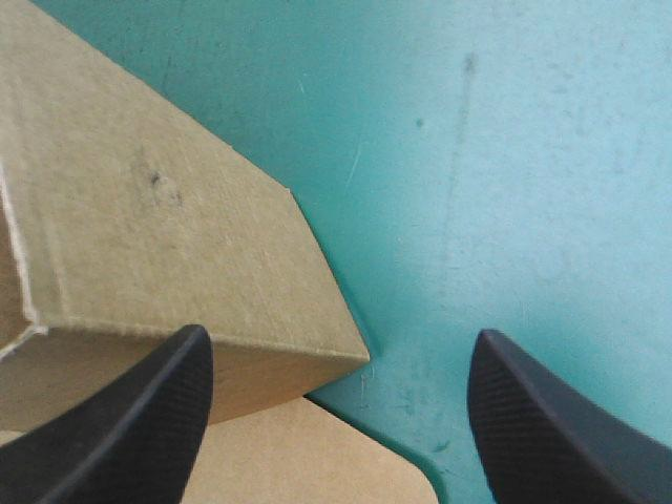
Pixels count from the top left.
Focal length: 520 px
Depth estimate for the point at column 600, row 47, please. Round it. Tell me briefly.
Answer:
The range from the camera to the point at column 600, row 47 is 24 cm.
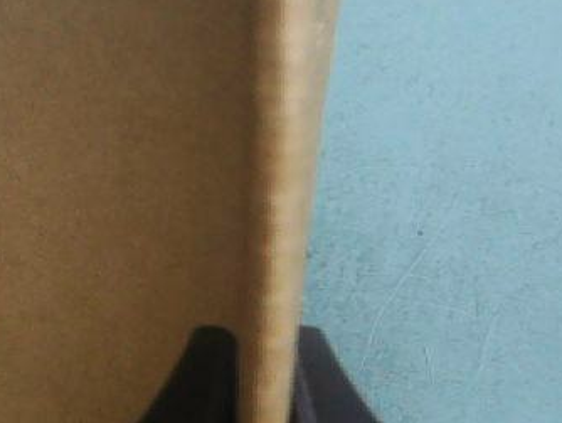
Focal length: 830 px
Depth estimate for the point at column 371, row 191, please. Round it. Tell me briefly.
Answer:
The range from the camera to the point at column 371, row 191 is 38 cm.
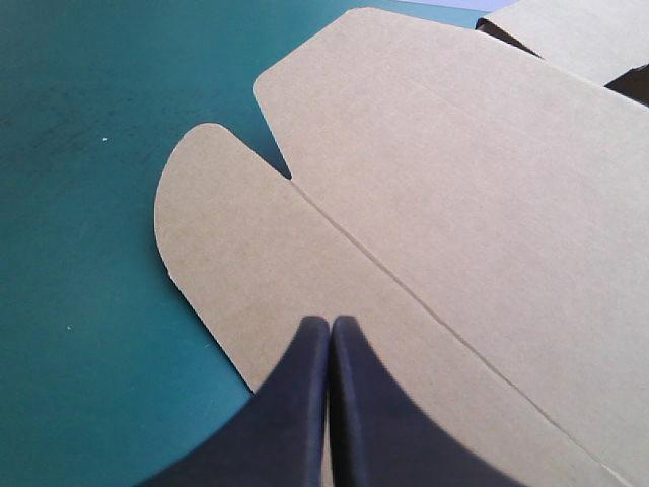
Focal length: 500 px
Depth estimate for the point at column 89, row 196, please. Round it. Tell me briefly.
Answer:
The range from the camera to the point at column 89, row 196 is 37 cm.
